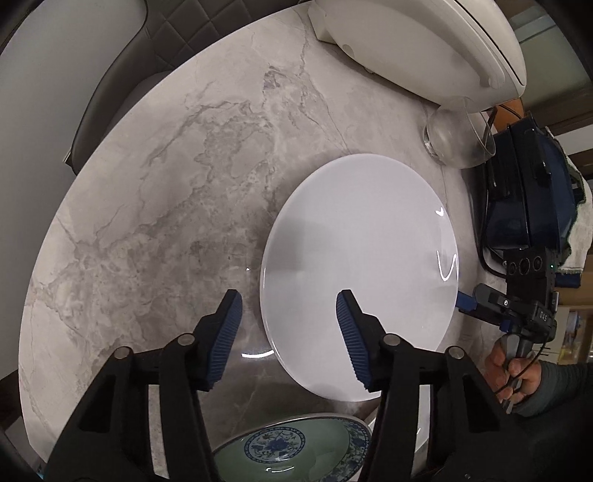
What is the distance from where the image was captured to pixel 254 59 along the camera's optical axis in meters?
0.213

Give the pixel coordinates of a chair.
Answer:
(111,92)

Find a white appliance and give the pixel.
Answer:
[419,41]

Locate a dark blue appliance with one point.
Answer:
(526, 185)

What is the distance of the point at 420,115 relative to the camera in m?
0.292

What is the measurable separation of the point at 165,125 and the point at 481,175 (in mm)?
470

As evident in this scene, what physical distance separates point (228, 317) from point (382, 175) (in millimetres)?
203

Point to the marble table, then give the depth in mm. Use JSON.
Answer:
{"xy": [166, 185], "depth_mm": 178}

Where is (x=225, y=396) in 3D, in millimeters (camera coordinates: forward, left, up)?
(176, 62, -150)

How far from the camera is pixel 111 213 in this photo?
160 millimetres

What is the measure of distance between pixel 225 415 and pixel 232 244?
0.173m

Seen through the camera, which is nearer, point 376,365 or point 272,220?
point 376,365

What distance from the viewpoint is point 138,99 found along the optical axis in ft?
1.552

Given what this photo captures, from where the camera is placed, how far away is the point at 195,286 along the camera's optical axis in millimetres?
180

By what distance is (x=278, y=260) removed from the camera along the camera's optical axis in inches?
7.40

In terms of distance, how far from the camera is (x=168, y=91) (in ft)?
0.592

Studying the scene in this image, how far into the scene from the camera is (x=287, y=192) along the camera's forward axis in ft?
0.691

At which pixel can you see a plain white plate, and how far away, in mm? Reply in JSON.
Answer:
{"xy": [358, 274], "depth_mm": 218}

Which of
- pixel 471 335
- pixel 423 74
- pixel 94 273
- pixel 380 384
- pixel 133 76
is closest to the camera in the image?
pixel 380 384

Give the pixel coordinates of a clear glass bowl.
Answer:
[455,138]

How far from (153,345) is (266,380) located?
0.363 ft

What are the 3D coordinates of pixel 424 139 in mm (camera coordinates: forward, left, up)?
(281, -205, 153)
